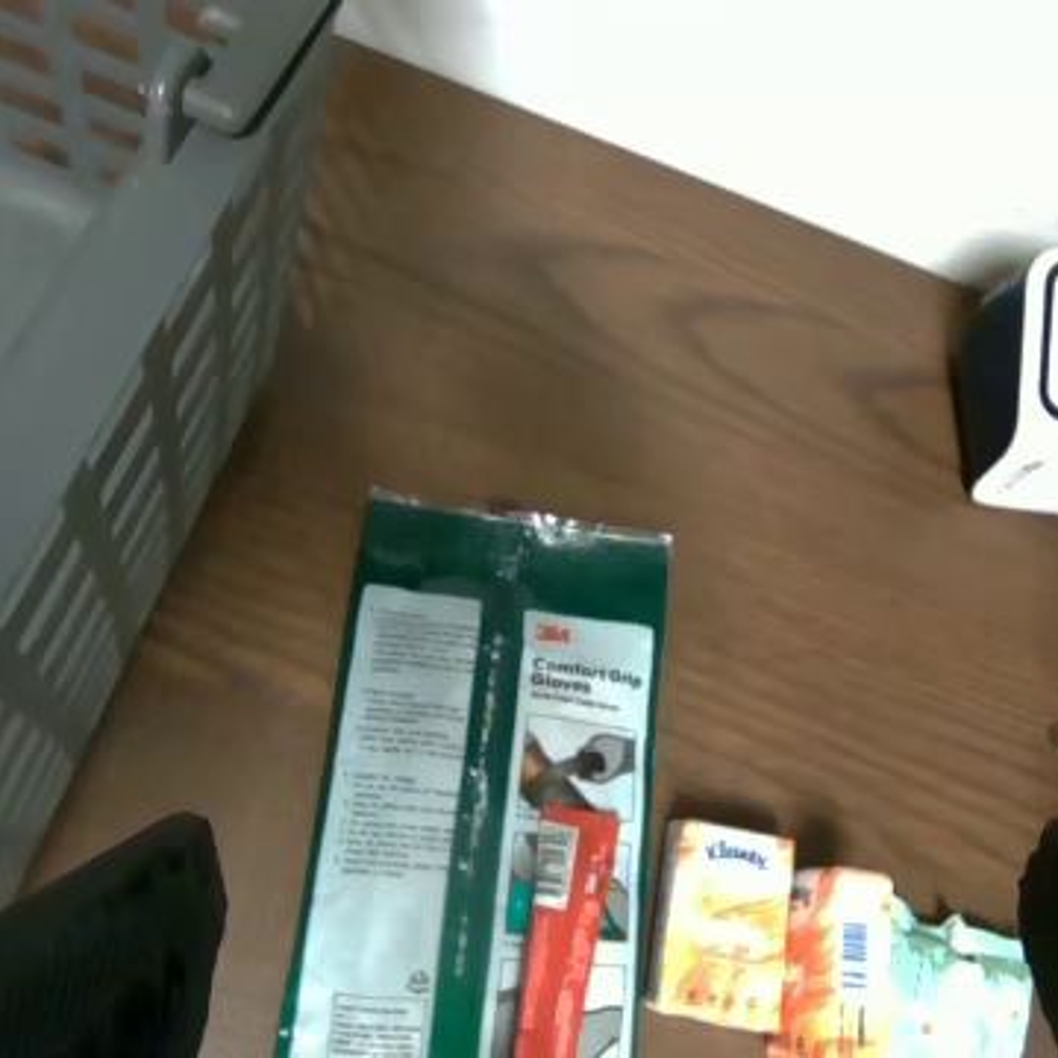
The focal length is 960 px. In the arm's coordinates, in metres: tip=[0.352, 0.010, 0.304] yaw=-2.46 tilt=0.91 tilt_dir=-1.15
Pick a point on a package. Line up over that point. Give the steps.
Package: pixel (506, 606)
Where the gripper would land: (360, 920)
Gap right in the picture ≈ 0.049 m
Gap up in the picture ≈ 0.130 m
Picture right, in the arm's axes = (cos(yaw), sin(yaw)) = (cos(-2.46), sin(-2.46)) = (-0.777, -0.630)
Picture up, in the arm's axes = (-sin(yaw), cos(yaw)) = (0.630, -0.777)
Move = gap right × picture right + gap up × picture up = 0.049 × (-0.777, -0.630) + 0.130 × (0.630, -0.777) = (0.044, -0.132) m
Goal = tip + move = (0.352, 0.010) + (0.044, -0.132) = (0.396, -0.122) m
Distance to move = √(0.044² + (-0.132)²) = 0.139 m
Lined up to begin with (within 0.02 m)? 0.139 ≥ 0.02, so no
